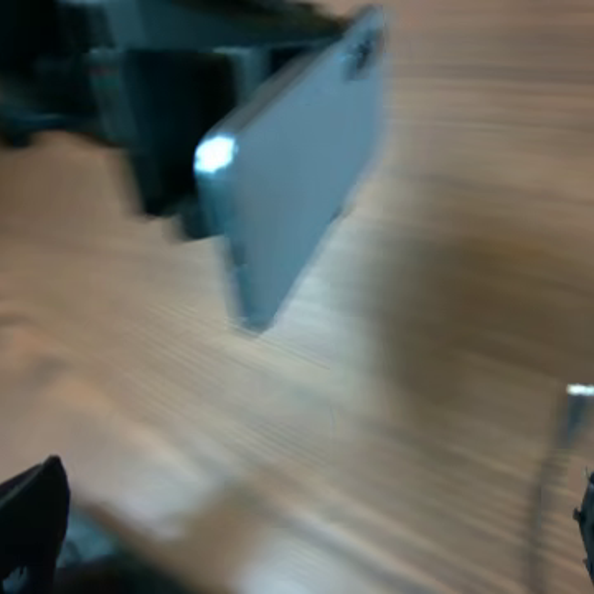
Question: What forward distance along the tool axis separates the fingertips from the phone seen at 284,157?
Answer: 9.8 cm

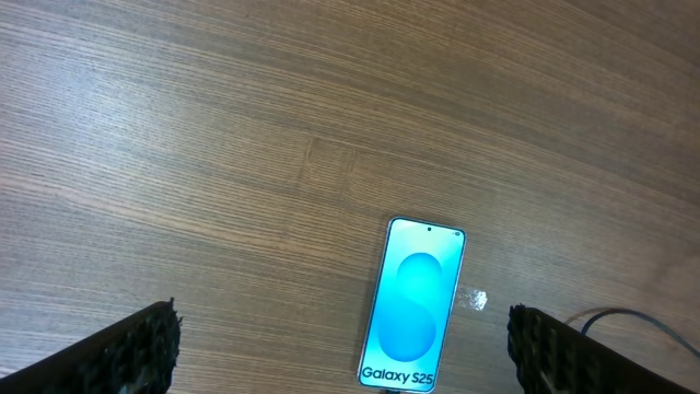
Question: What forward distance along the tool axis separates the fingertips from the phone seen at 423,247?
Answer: 18.1 cm

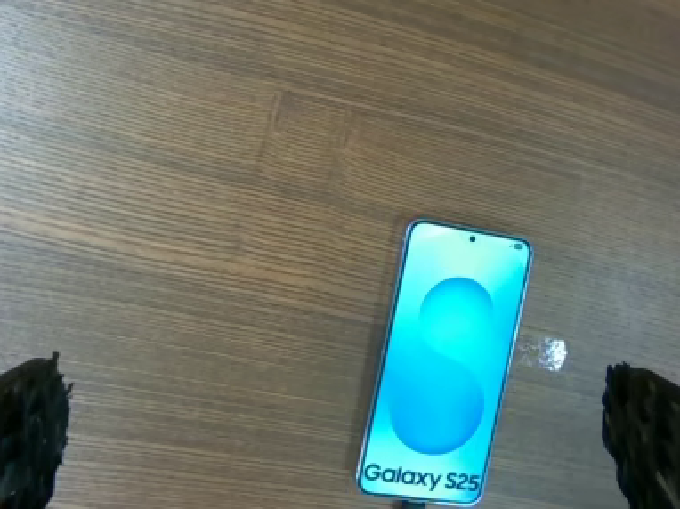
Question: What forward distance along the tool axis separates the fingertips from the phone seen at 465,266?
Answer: 18.2 cm

